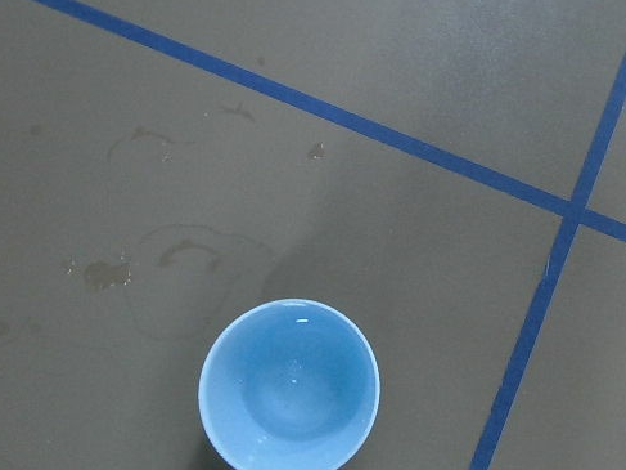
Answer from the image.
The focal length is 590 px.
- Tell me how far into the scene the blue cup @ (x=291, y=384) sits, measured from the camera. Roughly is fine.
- Approx. 32 cm.
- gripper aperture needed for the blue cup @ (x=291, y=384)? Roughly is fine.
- Approx. 8 cm.
